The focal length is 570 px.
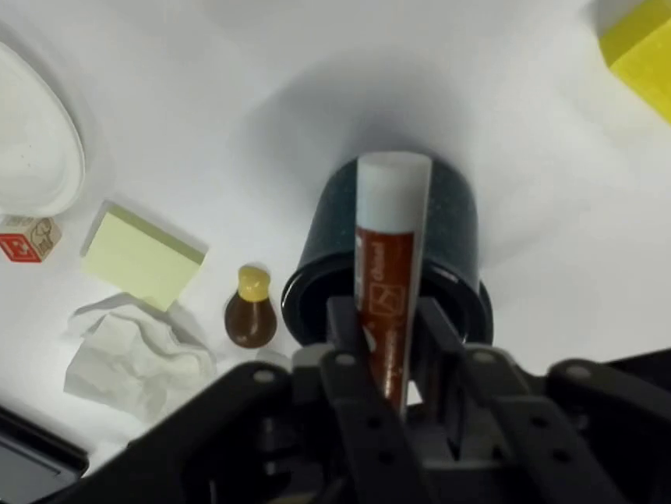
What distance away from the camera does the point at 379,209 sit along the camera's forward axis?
144 mm

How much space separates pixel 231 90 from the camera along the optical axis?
317mm

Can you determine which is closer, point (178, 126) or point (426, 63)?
point (426, 63)

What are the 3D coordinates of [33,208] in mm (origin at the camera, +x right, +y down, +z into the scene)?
(-217, -31, 394)

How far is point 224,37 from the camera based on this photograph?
0.966ft

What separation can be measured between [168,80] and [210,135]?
0.040m

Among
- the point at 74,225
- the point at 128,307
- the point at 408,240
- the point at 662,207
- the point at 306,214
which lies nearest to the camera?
the point at 408,240

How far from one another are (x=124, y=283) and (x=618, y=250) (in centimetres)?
34.4

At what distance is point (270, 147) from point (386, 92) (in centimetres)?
7.8

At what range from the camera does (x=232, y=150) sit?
347 millimetres

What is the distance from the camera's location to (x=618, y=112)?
29.4cm

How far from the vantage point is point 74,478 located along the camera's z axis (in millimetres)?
699

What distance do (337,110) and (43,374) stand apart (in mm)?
471

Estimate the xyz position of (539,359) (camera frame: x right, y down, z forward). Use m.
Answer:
(0.146, 0.078, 0.428)

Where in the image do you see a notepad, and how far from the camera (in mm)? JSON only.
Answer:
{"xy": [140, 257], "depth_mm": 417}

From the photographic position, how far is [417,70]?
293 mm

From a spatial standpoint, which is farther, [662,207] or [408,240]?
[662,207]

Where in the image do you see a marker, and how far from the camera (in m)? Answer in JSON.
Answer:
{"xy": [390, 263], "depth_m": 0.148}

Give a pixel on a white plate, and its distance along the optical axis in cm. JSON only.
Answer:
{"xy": [22, 149], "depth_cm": 37.3}

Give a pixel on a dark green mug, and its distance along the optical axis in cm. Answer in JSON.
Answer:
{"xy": [450, 208], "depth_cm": 29.8}

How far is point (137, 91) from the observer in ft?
1.072
